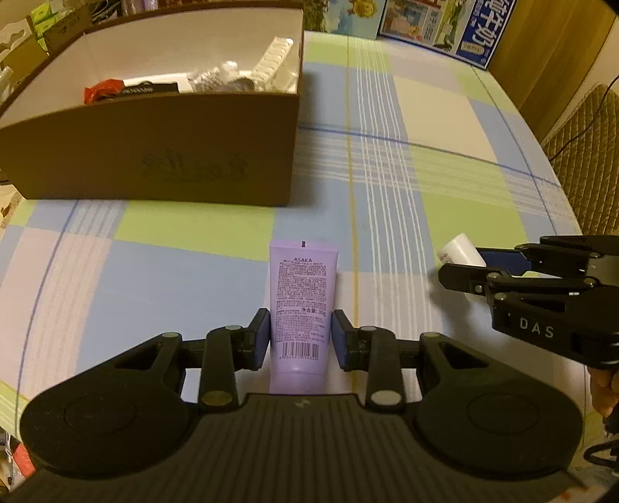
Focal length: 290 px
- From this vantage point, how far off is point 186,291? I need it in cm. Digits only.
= 20.8
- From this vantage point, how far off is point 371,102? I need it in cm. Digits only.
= 34.9
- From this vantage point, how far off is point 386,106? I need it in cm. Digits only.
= 34.8
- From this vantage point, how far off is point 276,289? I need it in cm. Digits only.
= 15.6
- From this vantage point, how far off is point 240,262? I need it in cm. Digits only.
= 22.4
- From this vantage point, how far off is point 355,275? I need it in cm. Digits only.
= 22.8
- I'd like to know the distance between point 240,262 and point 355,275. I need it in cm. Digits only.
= 9.2
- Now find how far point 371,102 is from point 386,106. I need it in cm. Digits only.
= 2.2
